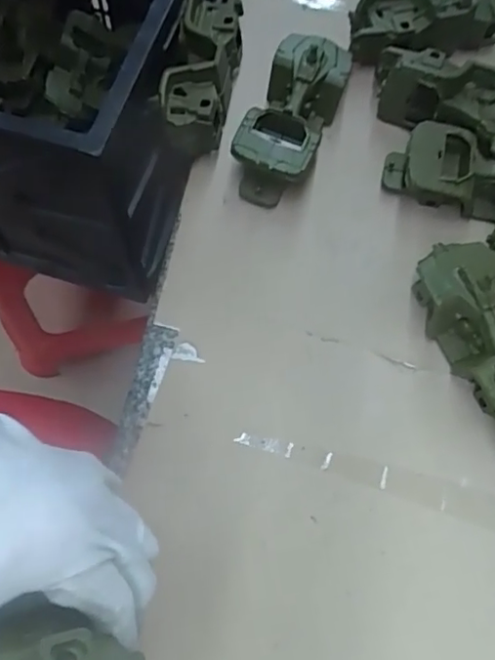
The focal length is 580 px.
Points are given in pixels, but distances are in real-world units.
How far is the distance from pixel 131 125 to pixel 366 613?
0.507 m

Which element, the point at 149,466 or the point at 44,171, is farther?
the point at 44,171

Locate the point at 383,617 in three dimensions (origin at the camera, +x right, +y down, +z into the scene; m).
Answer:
(0.109, 0.231, 0.463)

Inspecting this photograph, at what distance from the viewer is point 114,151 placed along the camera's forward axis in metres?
0.602

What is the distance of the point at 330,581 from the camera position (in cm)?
47.2

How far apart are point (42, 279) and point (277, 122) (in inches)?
28.14

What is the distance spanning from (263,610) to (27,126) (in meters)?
0.455

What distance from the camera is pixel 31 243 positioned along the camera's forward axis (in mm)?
750

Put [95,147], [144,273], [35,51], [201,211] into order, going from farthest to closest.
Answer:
[35,51] > [144,273] > [201,211] > [95,147]

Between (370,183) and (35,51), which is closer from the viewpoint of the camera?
(370,183)

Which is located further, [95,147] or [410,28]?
[410,28]

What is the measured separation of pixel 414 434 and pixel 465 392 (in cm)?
6.5

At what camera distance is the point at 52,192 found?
61.8 cm

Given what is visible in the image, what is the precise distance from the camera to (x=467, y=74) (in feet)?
1.882

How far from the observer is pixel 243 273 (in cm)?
56.6

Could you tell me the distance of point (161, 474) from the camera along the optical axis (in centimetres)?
49.5

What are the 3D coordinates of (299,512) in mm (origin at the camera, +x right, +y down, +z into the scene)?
(44, 155, 491)

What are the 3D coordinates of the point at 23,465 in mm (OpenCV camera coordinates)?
(-87, 53, 226)

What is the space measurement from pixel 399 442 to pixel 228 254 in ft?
0.789

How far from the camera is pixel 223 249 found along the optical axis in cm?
57.2

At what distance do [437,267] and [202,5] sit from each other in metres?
0.367

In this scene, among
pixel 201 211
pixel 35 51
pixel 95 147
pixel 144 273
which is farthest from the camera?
pixel 35 51

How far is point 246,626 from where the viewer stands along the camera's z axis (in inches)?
18.21
